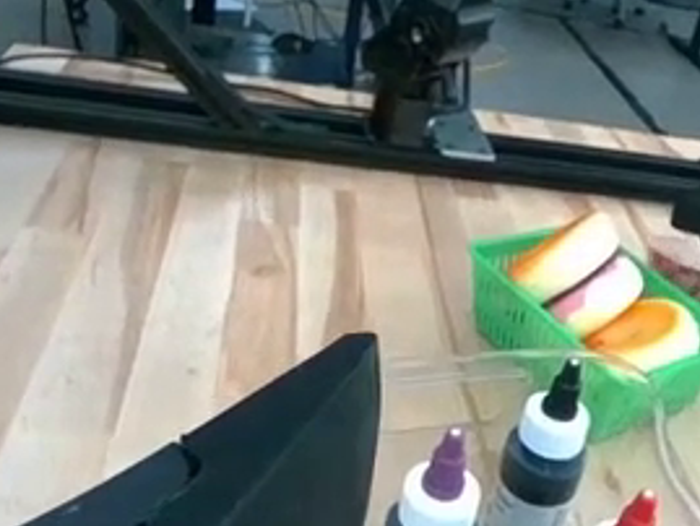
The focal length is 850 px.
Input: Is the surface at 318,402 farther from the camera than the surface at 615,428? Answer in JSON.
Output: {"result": false}
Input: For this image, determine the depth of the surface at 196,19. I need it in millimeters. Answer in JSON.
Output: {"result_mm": 2973}
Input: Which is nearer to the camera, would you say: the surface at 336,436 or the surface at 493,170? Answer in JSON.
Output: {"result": "surface at 336,436"}
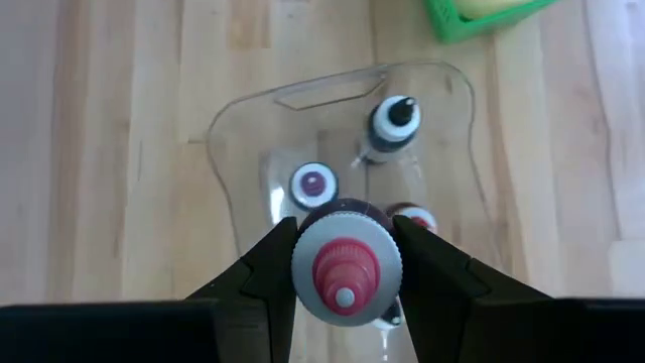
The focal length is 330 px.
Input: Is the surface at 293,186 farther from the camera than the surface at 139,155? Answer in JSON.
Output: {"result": false}
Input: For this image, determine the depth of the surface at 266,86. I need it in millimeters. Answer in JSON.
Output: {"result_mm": 316}
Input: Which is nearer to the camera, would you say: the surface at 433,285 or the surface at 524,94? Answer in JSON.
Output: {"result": "surface at 433,285"}
